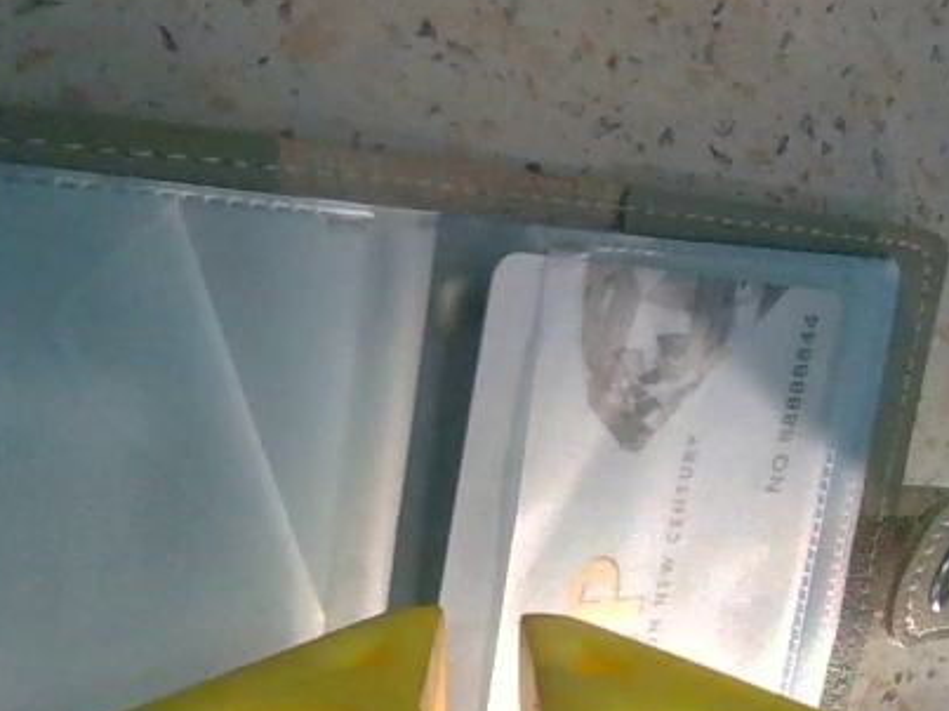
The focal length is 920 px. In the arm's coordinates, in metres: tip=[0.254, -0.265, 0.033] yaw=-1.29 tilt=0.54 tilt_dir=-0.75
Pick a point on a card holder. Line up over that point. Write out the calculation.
Card holder: pixel (104, 408)
Spot straight below the gripper: (428, 604)
Error right in the picture ≈ -0.032 m
Error up in the picture ≈ 0.027 m
Picture right, in the arm's axes = (cos(yaw), sin(yaw)) = (cos(-1.29), sin(-1.29)) = (0.277, -0.961)
Picture up, in the arm's axes = (-sin(yaw), cos(yaw)) = (0.961, 0.277)
Move = error right × picture right + error up × picture up = -0.032 × (0.277, -0.961) + 0.027 × (0.961, 0.277) = (0.017, 0.038) m
Target = tip + move = (0.254, -0.265) + (0.017, 0.038) = (0.271, -0.227) m
Distance to move = √(0.017² + 0.038²) = 0.042 m
Lined up before moving (within 0.02 m)? 0.042 ≥ 0.02, so no
